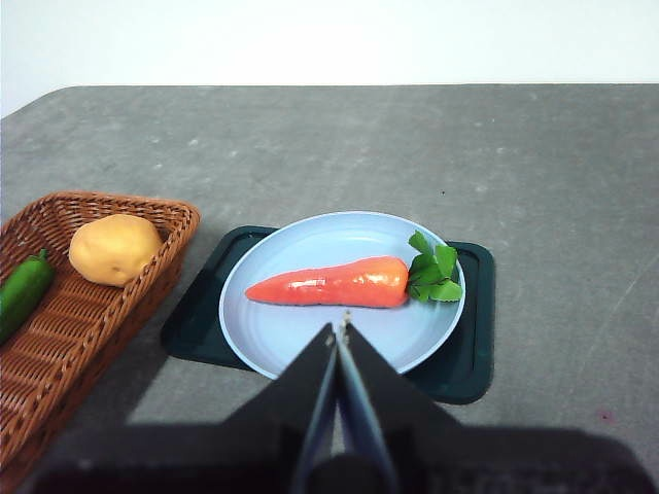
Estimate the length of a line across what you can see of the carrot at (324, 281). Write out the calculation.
Real size ≈ 12.5 cm
Edges: (258, 281), (406, 281)
Size in pixels = 406 - 258 = 148 px
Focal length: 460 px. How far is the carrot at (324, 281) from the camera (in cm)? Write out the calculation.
Depth = focal length × real size / size in pixels = 460 × 12.5 / 148 = 38.9 cm
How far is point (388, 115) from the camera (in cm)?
66.7
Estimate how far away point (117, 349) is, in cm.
38.2
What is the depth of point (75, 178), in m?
0.635
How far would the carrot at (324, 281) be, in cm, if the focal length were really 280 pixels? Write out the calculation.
Depth = focal length × real size / size in pixels = 280 × 12.5 / 148 = 23.6 cm
